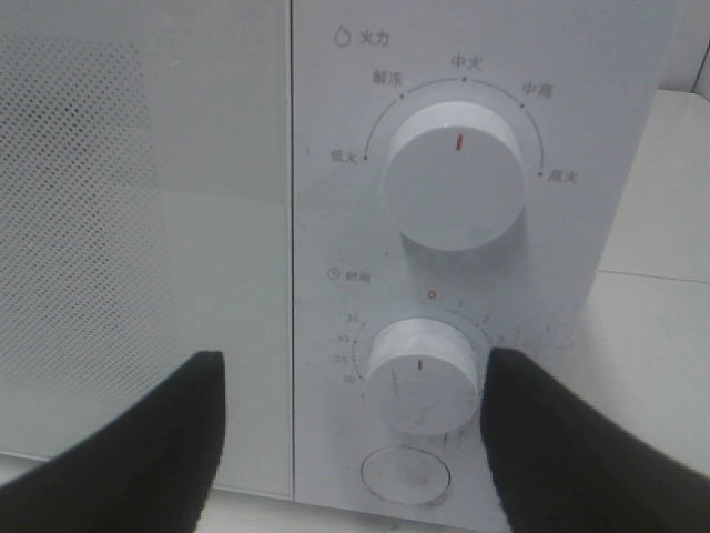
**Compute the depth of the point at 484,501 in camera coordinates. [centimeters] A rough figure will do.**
About 23cm

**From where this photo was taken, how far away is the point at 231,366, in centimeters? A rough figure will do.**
About 21cm

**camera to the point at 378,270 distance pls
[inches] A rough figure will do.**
About 7in

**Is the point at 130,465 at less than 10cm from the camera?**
Yes

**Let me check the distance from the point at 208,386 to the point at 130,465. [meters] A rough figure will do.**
About 0.03m

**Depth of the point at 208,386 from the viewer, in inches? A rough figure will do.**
About 4in

